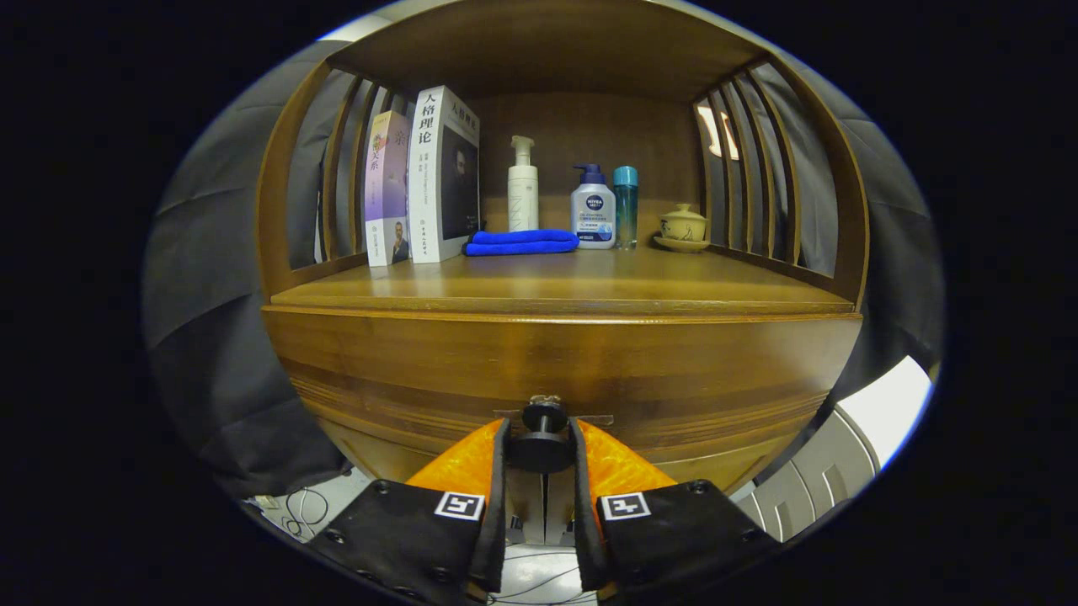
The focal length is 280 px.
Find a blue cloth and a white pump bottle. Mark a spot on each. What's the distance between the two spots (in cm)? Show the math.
Blue cloth: at (536, 241), depth ≈ 31.3 cm
White pump bottle: at (522, 173), depth ≈ 34.3 cm
Difference in the image plane ≈ 13.2 cm
Depth difference = 34.3 - 31.3 = 3.0 cm
Straight-line distance = √(difference in the image plane² + depth difference²) = √(13.2² + 3.0²) = 13.5 cm
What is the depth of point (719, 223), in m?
0.388
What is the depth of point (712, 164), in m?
0.363
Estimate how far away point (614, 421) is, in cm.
16.3
